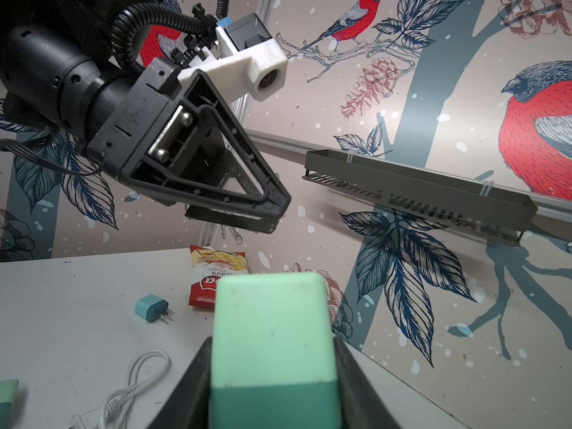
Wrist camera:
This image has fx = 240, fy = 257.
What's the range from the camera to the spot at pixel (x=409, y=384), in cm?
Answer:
Roughly 57.2 cm.
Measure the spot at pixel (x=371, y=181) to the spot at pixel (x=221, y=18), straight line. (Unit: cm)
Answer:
~37.6 cm
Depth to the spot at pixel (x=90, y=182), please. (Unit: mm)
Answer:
The depth is 599 mm.
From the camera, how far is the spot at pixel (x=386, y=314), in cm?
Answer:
It's roughly 61.0 cm from the lens.
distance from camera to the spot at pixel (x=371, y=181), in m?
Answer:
I'd estimate 0.480 m.
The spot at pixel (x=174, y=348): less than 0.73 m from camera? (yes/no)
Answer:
yes
